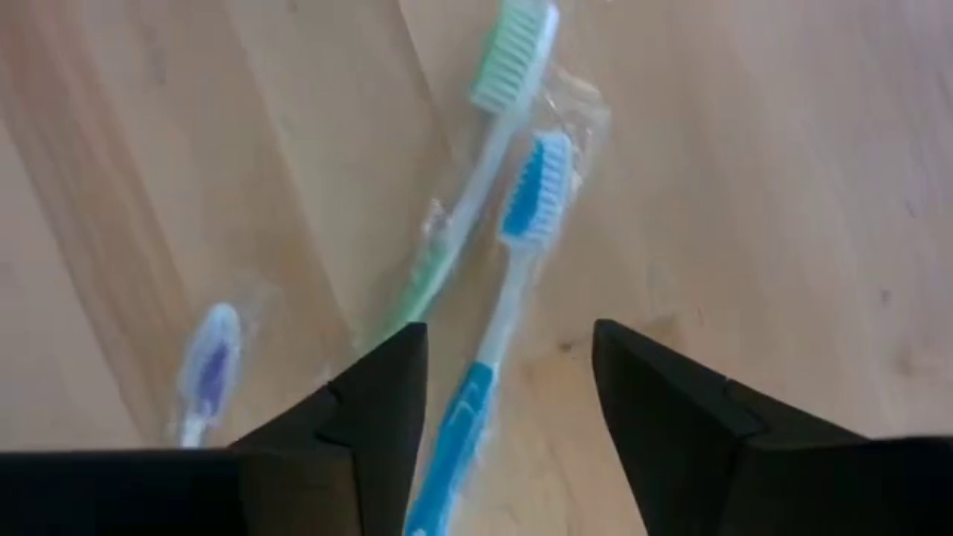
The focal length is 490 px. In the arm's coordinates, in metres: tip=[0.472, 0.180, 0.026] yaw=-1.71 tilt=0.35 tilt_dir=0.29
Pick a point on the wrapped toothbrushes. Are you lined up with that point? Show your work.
Wrapped toothbrushes: at (539, 201)
Spot straight below the gripper: (526, 325)
Offset right in the picture ~ 0.003 m
Offset up in the picture ~ 0.034 m
Picture right, in the arm's axes = (cos(yaw), sin(yaw)) = (cos(-1.71), sin(-1.71)) = (-0.139, -0.990)
Picture up, in the arm's axes = (-sin(yaw), cos(yaw)) = (0.990, -0.139)
Move = offset right * picture right + offset up * picture up = 0.003 * (-0.139, -0.990) + 0.034 * (0.990, -0.139) = (0.033, -0.008) m
Target = tip + move = (0.472, 0.180) + (0.033, -0.008) = (0.505, 0.172) m
Distance to move = sqrt(0.033**2 + (-0.008)**2) = 0.034 m
Lined up (within 0.02 m)? 0.034 >= 0.02, so no
